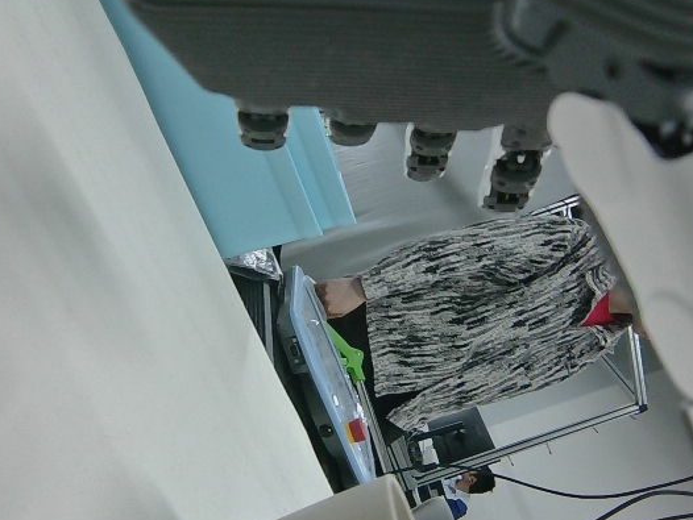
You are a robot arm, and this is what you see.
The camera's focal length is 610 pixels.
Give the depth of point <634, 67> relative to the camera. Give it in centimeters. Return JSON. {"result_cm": 6.4}
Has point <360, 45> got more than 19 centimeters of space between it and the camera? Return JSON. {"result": false}
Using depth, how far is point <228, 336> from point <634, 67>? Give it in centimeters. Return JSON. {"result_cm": 36.1}
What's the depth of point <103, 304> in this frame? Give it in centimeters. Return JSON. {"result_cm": 24.5}
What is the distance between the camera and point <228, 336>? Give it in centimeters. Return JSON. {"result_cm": 40.2}
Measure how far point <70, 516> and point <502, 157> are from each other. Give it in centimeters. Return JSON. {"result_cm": 16.0}
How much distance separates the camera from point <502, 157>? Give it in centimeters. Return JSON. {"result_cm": 17.4}
